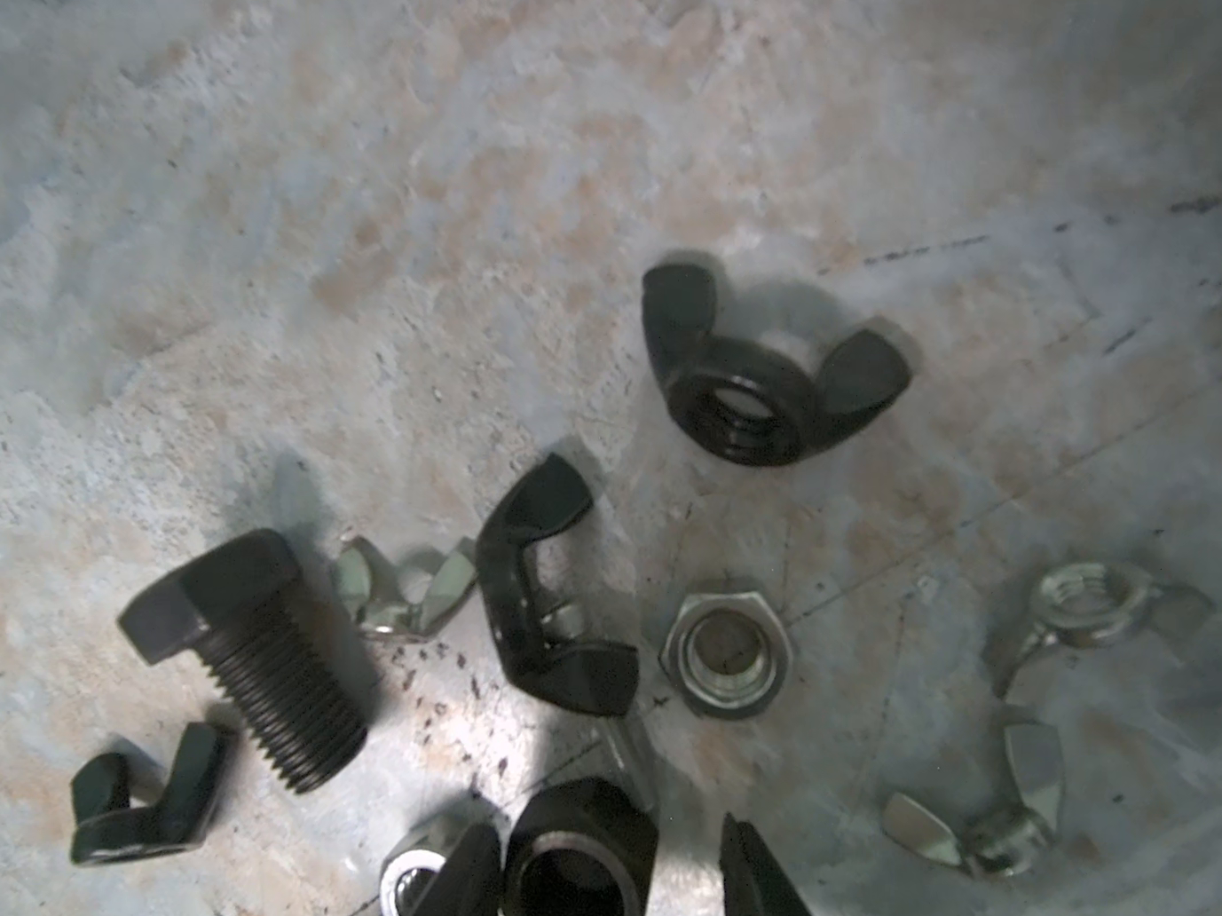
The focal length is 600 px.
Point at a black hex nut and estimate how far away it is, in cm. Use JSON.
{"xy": [579, 880], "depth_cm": 10.0}
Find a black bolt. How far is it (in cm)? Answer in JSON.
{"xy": [256, 654], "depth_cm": 9.9}
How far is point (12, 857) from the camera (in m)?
0.13
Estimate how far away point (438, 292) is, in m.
0.10
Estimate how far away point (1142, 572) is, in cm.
8.5
